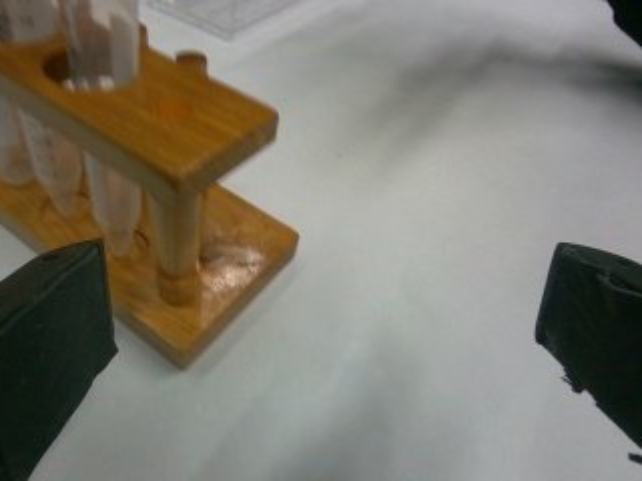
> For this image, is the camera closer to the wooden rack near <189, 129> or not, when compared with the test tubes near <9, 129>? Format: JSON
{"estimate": true}
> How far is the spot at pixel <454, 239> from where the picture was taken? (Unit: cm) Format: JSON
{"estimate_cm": 21.2}
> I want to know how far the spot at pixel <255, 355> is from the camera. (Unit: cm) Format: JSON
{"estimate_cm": 15.4}
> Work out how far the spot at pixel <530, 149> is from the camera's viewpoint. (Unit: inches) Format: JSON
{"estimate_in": 10.9}
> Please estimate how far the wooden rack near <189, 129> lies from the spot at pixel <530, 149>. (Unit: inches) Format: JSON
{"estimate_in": 9.5}
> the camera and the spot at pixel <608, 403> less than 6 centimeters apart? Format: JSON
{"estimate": false}
